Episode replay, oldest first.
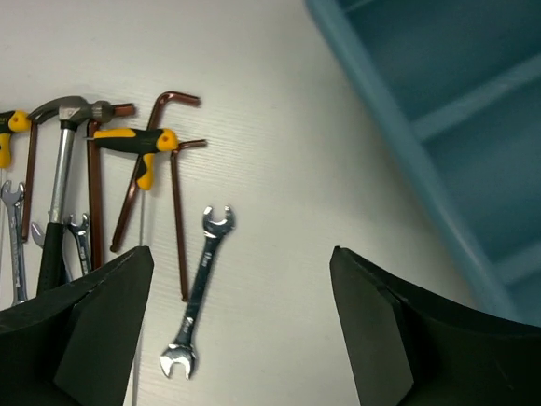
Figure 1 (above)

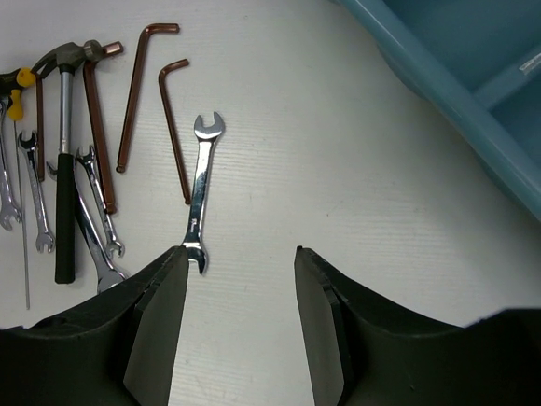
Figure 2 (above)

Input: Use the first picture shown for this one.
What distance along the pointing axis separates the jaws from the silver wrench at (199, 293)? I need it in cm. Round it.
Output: That'd be 7 cm.
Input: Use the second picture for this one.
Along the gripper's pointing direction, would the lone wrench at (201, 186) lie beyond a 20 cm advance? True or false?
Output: False
